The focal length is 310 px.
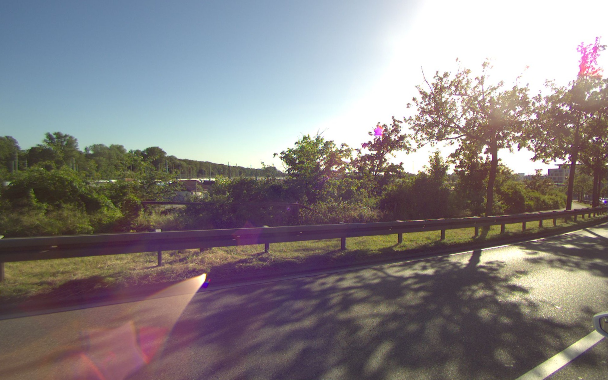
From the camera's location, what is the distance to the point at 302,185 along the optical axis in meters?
12.2

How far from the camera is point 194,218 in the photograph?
9467 millimetres

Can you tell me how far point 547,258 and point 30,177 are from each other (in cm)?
1306

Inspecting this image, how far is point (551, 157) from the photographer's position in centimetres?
1878

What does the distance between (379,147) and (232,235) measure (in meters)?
17.3

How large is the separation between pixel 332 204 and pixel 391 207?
2.89 m

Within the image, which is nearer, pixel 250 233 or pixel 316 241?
pixel 250 233

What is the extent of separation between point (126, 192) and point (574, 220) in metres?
20.4

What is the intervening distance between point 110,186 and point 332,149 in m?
8.28

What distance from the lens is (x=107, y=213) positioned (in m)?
8.33

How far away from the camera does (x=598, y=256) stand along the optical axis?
771cm

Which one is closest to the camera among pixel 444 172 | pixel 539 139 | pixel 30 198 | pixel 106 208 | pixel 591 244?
pixel 30 198

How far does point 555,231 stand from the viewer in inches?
497

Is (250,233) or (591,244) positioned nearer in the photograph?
(250,233)

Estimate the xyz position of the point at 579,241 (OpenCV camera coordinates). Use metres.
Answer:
(8.87, 1.53, 10.10)

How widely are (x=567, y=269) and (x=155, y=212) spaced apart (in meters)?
11.6

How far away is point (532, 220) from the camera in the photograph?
14.5 m

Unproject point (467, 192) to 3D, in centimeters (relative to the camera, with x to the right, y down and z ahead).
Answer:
(1259, 4, 2438)

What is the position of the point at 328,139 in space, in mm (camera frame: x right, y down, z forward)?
(912, -2111, 12923)

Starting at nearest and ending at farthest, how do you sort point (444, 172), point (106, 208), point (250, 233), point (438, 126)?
1. point (250, 233)
2. point (106, 208)
3. point (438, 126)
4. point (444, 172)

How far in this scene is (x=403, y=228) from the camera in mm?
8065

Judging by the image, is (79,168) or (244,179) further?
(244,179)

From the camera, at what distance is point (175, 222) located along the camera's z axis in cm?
892
